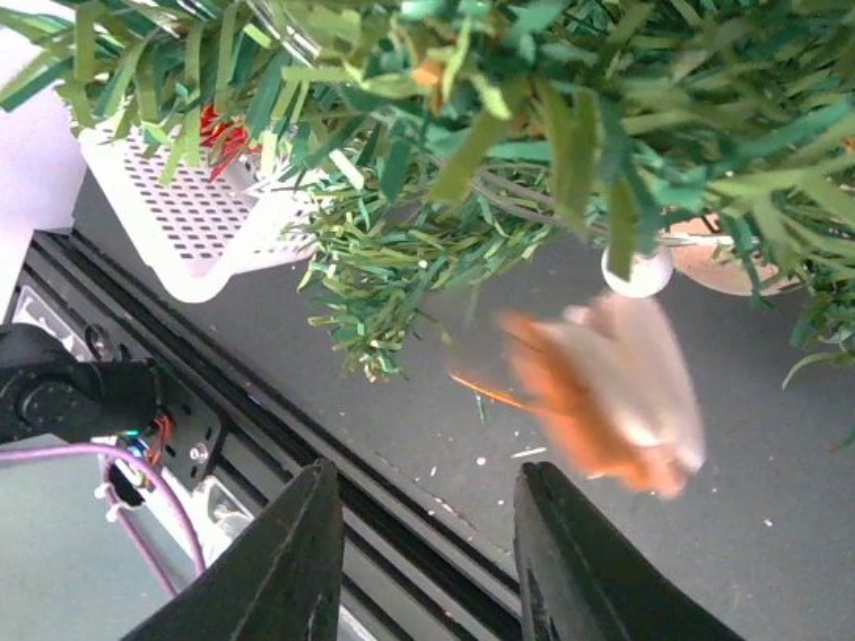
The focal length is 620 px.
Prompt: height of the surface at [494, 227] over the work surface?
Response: 19.6 cm.

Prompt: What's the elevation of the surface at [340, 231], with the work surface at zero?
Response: 21.4 cm.

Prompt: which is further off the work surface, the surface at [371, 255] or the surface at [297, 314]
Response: The surface at [371, 255].

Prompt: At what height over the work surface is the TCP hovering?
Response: 25.7 cm.

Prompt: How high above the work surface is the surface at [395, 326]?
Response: 20.3 cm.

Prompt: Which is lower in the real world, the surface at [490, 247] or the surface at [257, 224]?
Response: The surface at [257, 224].

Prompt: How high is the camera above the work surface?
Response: 34.1 cm.

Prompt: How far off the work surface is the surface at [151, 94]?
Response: 29.7 cm.

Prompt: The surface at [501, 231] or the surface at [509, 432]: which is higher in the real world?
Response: The surface at [501, 231].

